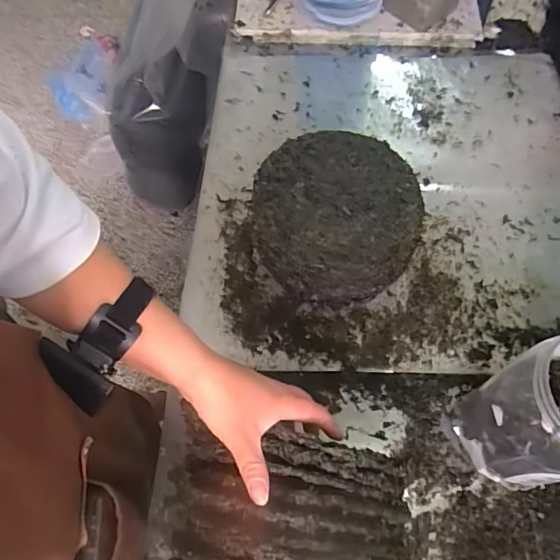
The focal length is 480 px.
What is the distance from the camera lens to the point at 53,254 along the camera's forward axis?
13.02 inches

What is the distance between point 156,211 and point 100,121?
40.5cm

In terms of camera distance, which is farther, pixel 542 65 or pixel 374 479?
pixel 542 65

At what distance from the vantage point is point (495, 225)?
0.69 m

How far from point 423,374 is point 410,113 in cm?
44.5

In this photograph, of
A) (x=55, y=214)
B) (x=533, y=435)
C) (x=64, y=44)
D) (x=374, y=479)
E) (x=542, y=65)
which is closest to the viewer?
(x=55, y=214)

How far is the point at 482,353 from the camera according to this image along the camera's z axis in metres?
0.61

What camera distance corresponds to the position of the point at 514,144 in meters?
0.76

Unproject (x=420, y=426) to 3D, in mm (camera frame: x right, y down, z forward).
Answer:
(169, 177, 584)

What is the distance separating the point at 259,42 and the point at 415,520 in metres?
0.85

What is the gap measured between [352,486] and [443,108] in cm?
65.6

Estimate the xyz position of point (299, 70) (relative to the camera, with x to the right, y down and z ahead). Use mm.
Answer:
(34, -369, 853)

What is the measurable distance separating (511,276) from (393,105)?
1.152 feet

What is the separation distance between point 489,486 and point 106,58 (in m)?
1.71

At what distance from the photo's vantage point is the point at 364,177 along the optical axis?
60.4 centimetres

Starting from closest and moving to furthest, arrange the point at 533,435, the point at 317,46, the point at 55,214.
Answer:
the point at 55,214
the point at 533,435
the point at 317,46

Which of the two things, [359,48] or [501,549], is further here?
[359,48]

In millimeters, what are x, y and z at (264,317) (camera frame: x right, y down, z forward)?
(-20, 49, 633)

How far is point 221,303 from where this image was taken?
635mm

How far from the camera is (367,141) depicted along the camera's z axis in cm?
63.0

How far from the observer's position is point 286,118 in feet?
2.65

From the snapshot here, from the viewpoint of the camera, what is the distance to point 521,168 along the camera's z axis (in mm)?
738
